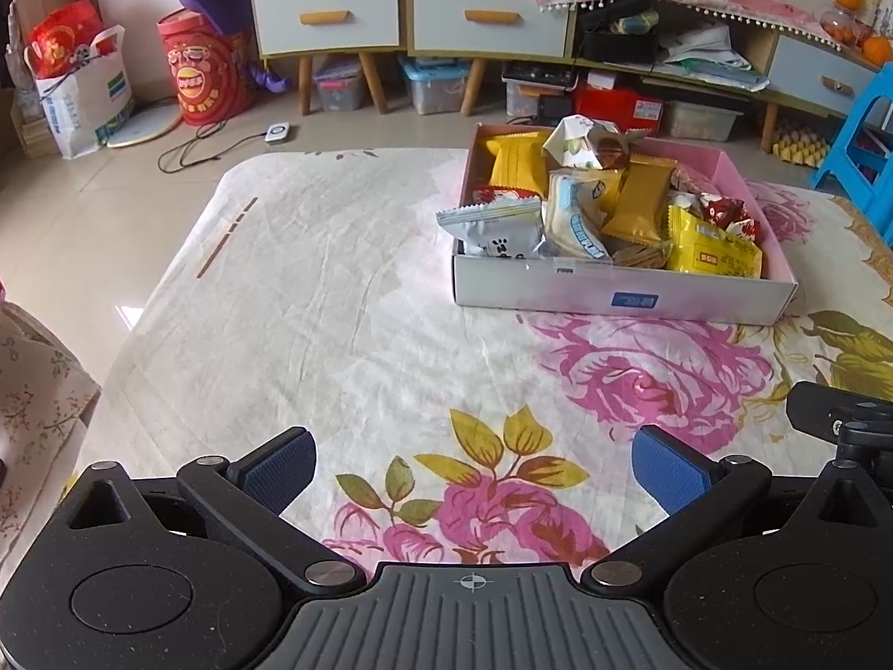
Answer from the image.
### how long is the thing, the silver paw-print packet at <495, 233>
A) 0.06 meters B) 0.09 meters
A

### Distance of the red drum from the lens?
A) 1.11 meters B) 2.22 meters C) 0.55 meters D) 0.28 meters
A

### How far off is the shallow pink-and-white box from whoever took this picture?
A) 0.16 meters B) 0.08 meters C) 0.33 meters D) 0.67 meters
C

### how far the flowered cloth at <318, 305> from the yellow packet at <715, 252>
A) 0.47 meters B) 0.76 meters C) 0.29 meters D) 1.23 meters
C

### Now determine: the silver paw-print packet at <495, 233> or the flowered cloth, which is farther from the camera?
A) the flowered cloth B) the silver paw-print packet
A

